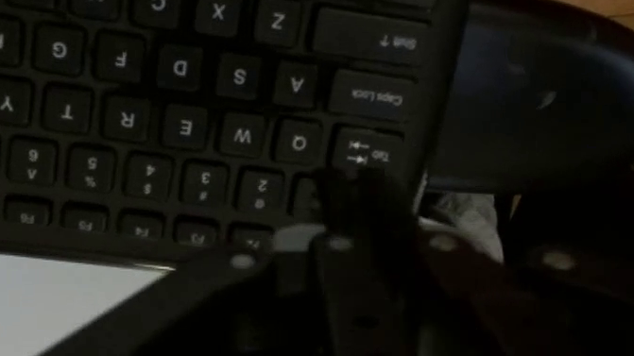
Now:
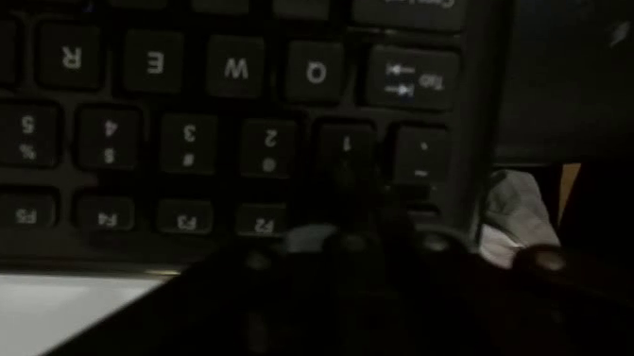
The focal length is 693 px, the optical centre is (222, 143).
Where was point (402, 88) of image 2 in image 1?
[359, 158]
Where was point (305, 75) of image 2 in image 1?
[291, 144]
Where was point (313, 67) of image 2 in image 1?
[297, 139]
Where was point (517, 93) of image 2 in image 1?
[461, 138]
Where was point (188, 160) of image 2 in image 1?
[203, 195]
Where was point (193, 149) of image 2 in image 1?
[207, 189]
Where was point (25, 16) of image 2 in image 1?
[96, 88]
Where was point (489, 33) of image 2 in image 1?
[426, 124]
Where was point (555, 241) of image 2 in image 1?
[496, 240]
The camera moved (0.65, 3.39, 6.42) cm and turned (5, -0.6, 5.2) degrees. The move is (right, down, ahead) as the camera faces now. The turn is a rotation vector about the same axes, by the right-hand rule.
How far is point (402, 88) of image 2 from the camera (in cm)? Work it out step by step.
Same point in image 1: (359, 158)
Lens distortion: small
Without the rotation = (359, 158) rotated by (-5, 0.6, -5.2) degrees = (371, 206)
Shift in y = 206 - 88 = 118 px
Pixels from centre = 206 - 143 = 63 px
Depth = (focal length · move down - pixels from centre · move ahead) / shift = (693 · 3.39 - 63 · 6.42) / 118 = (2349.27 - 404.46) / 118 = 1944.81 / 118 = 16.5 cm
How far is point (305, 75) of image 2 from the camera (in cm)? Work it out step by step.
Same point in image 1: (291, 144)
Lens distortion: small
Without the rotation = (291, 144) rotated by (-5, 0.6, -5.2) degrees = (301, 198)
Shift in y = 198 - 75 = 123 px
Pixels from centre = 198 - 143 = 55 px
Depth = (focal length · move down - pixels from centre · move ahead) / shift = (693 · 3.39 - 55 · 6.42) / 123 = (2349.27 - 353.1) / 123 = 1996.17 / 123 = 16.2 cm
